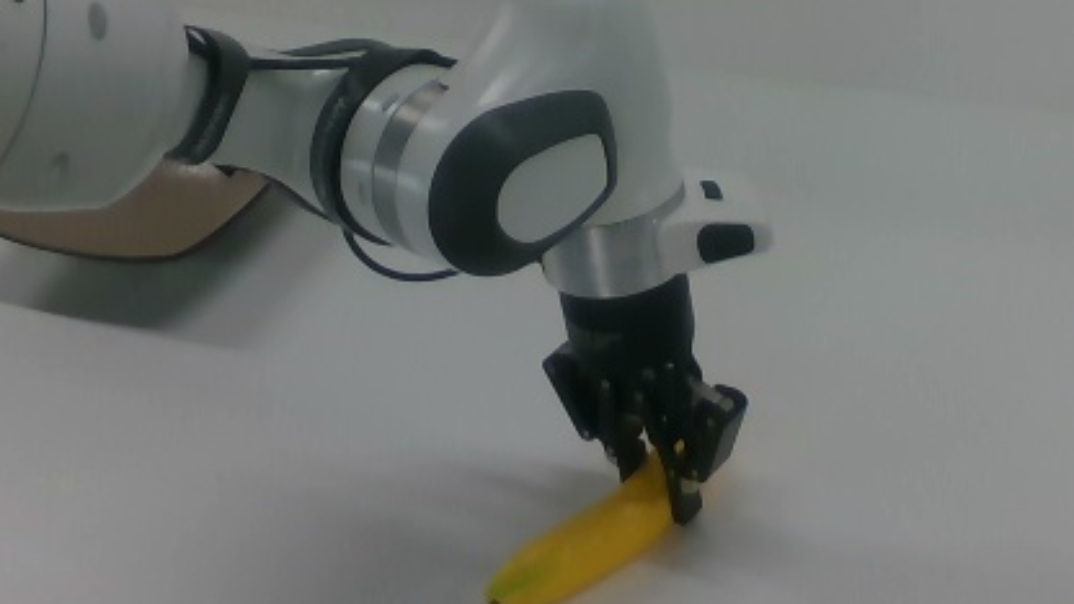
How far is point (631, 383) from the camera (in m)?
0.91
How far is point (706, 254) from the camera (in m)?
0.85
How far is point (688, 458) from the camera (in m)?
0.92
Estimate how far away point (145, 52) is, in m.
0.59
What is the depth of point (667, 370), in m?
0.89
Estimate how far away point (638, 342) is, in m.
0.87
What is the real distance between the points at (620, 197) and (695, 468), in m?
0.19
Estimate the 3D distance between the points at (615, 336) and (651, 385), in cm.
5.3
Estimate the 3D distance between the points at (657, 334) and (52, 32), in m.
0.41
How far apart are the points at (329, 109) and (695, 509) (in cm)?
34.0
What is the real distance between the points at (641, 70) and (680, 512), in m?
0.30
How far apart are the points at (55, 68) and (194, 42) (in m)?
0.18
